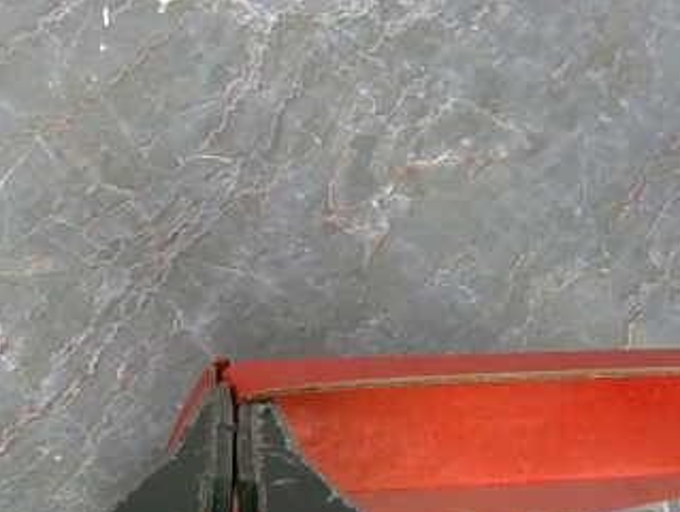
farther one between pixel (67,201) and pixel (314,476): pixel (67,201)
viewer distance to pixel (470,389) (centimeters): 16.7
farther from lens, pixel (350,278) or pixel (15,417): pixel (350,278)
